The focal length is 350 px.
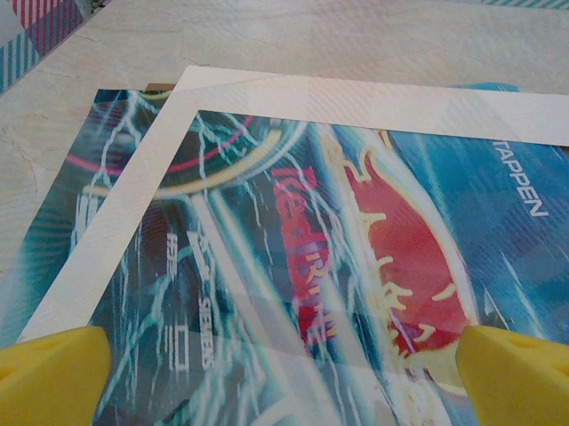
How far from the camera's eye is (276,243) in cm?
17.3

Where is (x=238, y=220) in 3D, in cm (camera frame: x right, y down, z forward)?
(-2.1, 0.3, 18.1)

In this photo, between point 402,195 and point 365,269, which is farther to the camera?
point 402,195

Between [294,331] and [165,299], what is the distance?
0.059 metres

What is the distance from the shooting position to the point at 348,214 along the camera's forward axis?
7.23 inches

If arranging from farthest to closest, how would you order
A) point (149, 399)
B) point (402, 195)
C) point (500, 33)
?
point (500, 33)
point (402, 195)
point (149, 399)

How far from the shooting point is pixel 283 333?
0.147m

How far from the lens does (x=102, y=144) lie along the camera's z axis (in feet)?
0.719

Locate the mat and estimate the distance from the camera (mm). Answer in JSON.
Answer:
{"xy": [356, 101], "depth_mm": 241}

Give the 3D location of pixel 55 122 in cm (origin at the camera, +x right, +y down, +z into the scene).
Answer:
(-15.3, -6.3, 23.5)

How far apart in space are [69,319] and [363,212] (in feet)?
0.483

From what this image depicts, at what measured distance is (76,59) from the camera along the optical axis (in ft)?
0.935

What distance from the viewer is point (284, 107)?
0.784ft

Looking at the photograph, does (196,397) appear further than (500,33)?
No

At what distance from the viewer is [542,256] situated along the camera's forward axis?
167mm

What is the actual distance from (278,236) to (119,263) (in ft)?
0.255

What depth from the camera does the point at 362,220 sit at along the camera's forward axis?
0.181 meters

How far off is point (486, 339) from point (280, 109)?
19.2 centimetres
